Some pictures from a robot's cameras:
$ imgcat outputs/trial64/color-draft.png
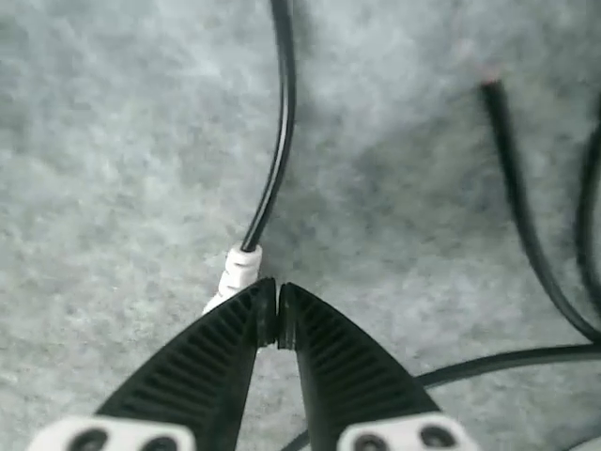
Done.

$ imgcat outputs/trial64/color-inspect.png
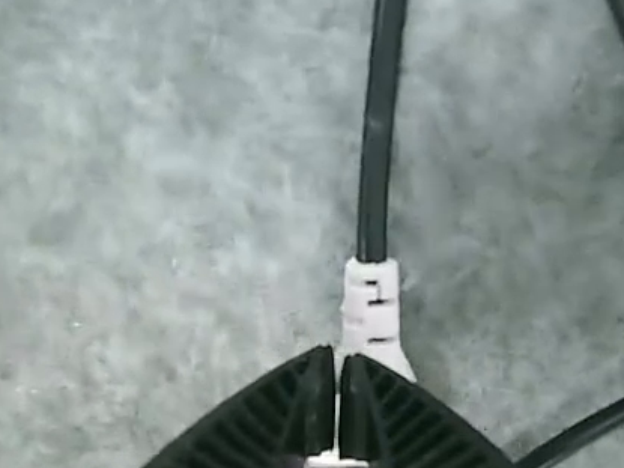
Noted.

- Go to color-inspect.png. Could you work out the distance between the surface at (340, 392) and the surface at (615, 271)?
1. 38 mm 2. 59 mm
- 2
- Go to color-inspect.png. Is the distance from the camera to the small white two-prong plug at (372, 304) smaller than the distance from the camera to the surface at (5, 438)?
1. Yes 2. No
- 1
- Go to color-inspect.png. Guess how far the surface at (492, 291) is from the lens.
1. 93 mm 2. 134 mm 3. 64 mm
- 2
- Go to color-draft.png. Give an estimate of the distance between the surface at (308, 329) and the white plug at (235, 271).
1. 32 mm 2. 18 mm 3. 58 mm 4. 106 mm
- 1
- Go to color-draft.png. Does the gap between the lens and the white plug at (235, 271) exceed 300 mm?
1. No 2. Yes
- 1
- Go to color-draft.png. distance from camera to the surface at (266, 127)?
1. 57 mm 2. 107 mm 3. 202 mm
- 2
